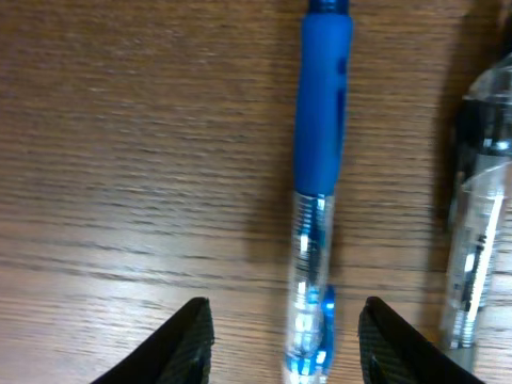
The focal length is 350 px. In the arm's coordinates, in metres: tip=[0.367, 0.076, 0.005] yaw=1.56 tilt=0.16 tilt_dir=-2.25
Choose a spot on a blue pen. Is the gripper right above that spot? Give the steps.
Blue pen: pixel (328, 22)
Spot straight below the gripper: (291, 299)
Offset right in the image ≈ 0.007 m
Offset up in the image ≈ 0.073 m
Image right, in the arm's axes = (cos(yaw), sin(yaw)) = (cos(1.56), sin(1.56)) = (0.011, 1.000)
Image up, in the arm's axes = (-sin(yaw), cos(yaw)) = (-1.000, 0.011)
Move = offset right × image right + offset up × image up = 0.007 × (0.011, 1.000) + 0.073 × (-1.000, 0.011) = (-0.073, 0.008) m
Goal = tip + move = (0.367, 0.076) + (-0.073, 0.008) = (0.294, 0.084) m
Distance to move = √((-0.073)² + 0.008²) = 0.073 m
Lined up (within 0.02 m)? 0.073 ≥ 0.02, so no
